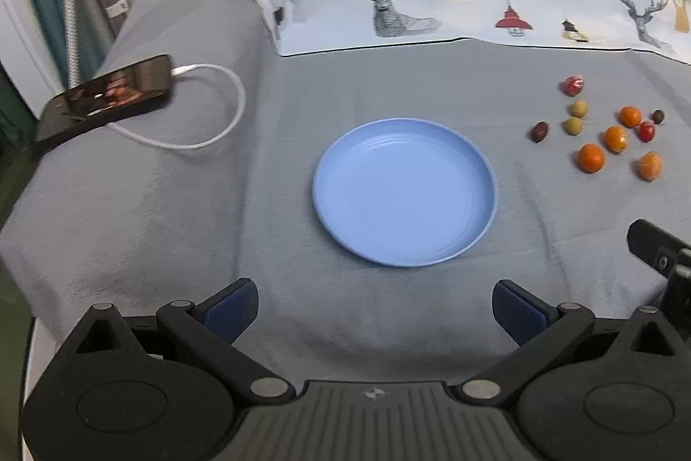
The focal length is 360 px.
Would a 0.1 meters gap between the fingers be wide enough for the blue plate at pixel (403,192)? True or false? false
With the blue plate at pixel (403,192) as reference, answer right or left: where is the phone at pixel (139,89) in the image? left
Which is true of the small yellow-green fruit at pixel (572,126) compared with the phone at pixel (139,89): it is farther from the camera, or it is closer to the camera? farther
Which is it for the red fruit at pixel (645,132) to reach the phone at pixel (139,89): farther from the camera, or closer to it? closer
